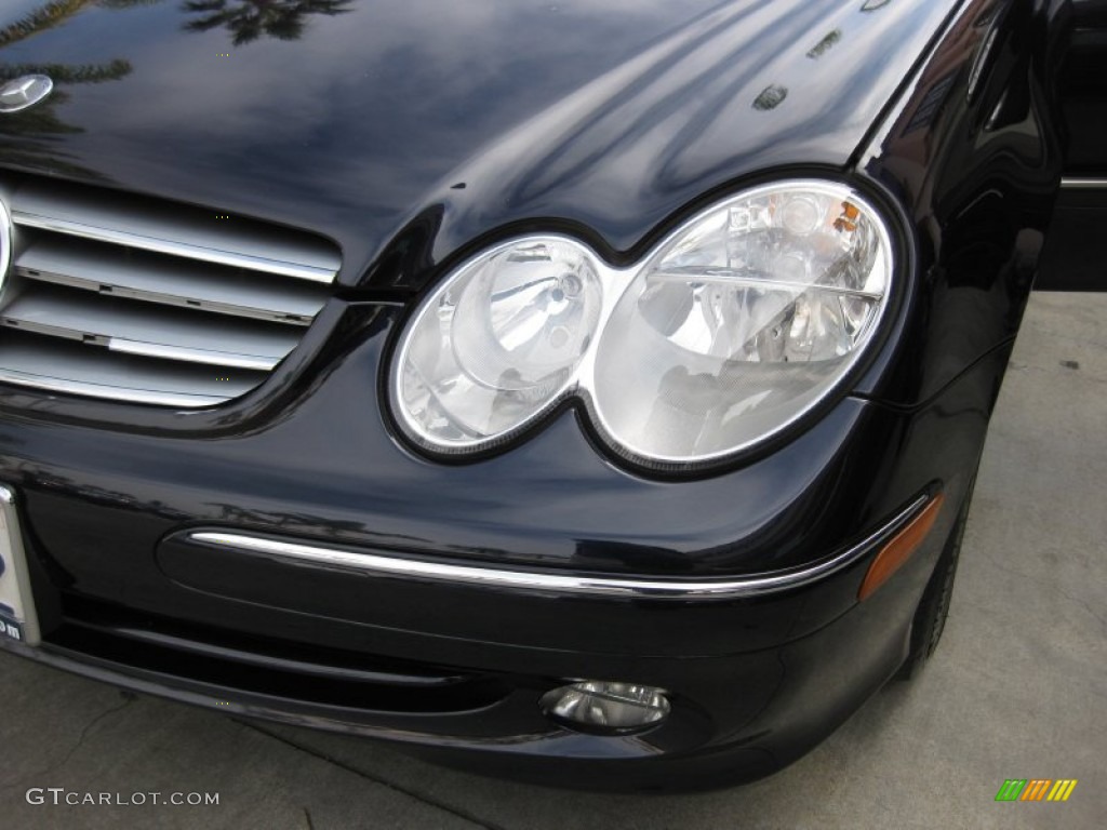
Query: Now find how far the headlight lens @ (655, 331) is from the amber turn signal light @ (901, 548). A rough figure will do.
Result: Approximately 0.3 m.
